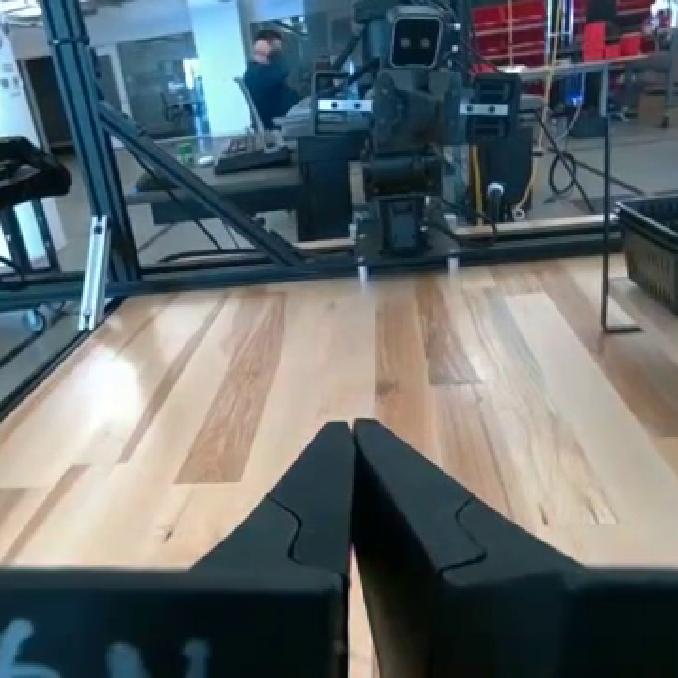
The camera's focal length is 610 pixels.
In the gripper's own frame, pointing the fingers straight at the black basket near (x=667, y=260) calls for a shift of 0.27 metres right and 0.04 metres down.
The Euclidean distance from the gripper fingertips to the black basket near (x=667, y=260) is 0.44 metres.
